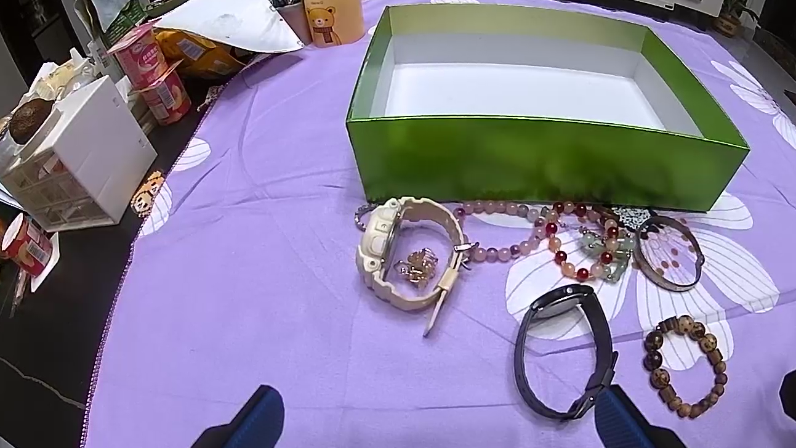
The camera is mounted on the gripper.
<question>Which direction on screen, down or up, brings the cream watch at column 374, row 254 to the bear bottle at column 333, row 6?
A) up
B) down</question>
<answer>A</answer>
<question>Moving the black watch at column 566, row 298 toward the bear bottle at column 333, row 6: is that a move to the left or to the right in this view?
A) right
B) left</question>
<answer>B</answer>
<question>If the gripper fingers can only open to 0.03m, is the cream watch at column 374, row 254 narrow enough to fit between them?
A) No
B) Yes</question>
<answer>A</answer>
<question>To place the black watch at column 566, row 298 at the bear bottle at column 333, row 6, would a person move it down or up in the picture?
A) up
B) down</question>
<answer>A</answer>
<question>Which horizontal direction in the frame leads the cream watch at column 374, row 254 to the black watch at column 566, row 298?
A) right
B) left</question>
<answer>A</answer>
<question>Starting at the green box at column 473, row 101 in the picture, would you move down or up to reach the bear bottle at column 333, row 6?
A) up
B) down</question>
<answer>A</answer>
<question>i need to know: does the green box at column 473, row 101 go farther from the camera or closer to the camera when it's moved to the black watch at column 566, row 298?
A) closer
B) farther</question>
<answer>A</answer>
